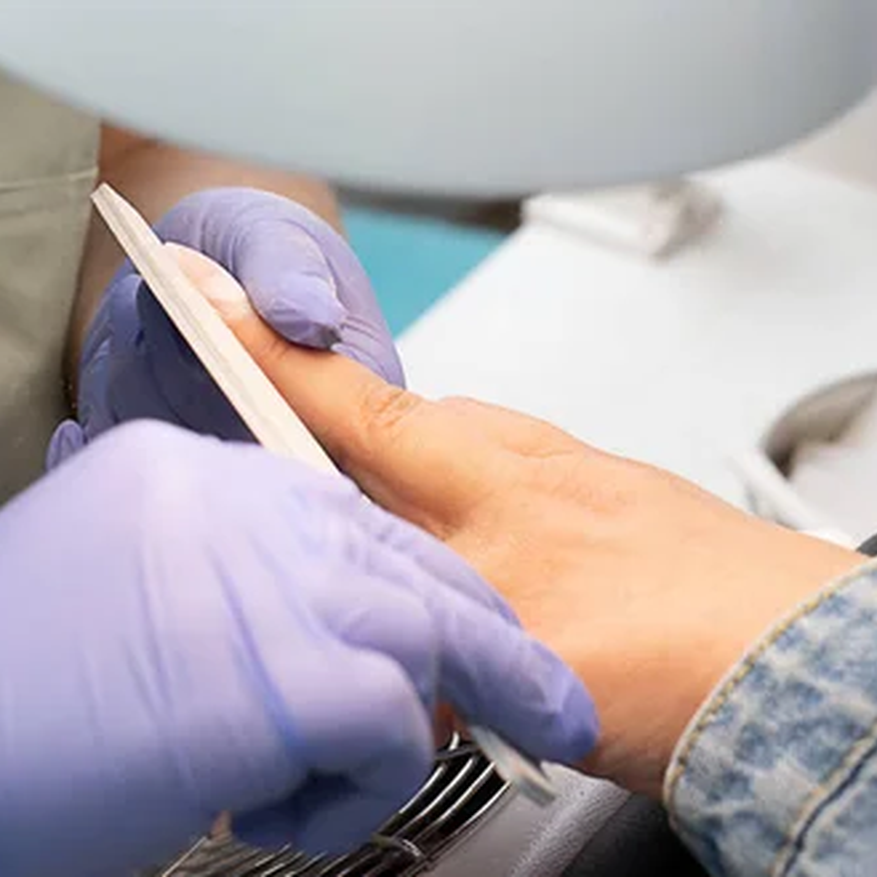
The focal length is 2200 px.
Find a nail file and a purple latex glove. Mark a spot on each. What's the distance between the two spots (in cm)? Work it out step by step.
Nail file: pixel (265, 414), depth: about 46.6 cm
Purple latex glove: pixel (275, 289), depth: about 51.0 cm
Offset across the image: about 3.0 cm
Depth offset = 51.0 - 46.6 = 4.4 cm
Distance = sqrt(offset across the image^2 + depth offset^2) = sqrt(3.0^2 + 4.4^2) = 5.3 cm
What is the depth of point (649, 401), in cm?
67.0
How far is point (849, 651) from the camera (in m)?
0.41
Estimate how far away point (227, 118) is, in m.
0.34
